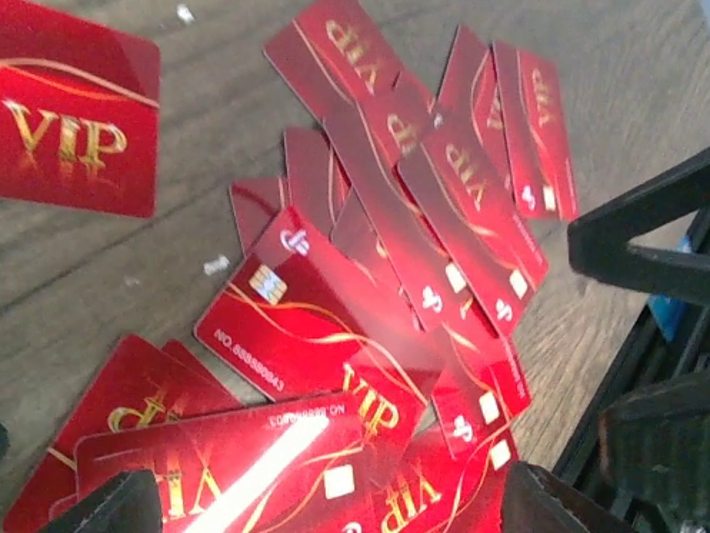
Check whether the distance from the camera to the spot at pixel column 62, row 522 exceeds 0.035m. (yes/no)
yes
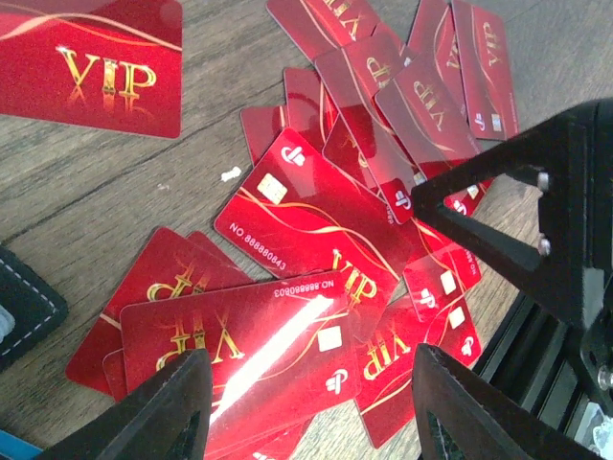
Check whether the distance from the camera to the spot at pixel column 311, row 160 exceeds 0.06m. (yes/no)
yes
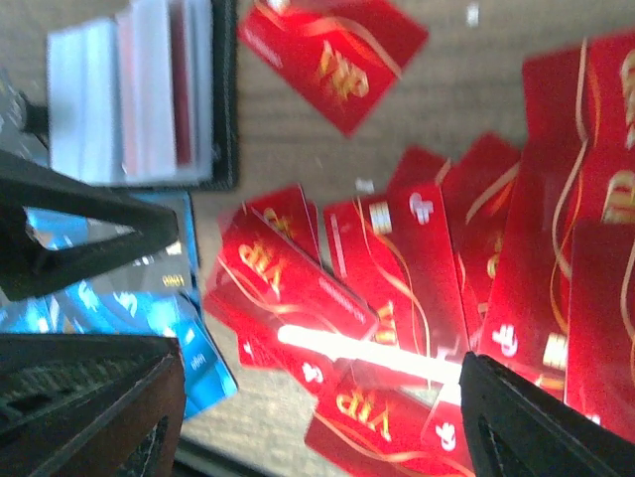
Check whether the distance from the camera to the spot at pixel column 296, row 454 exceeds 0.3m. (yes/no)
no
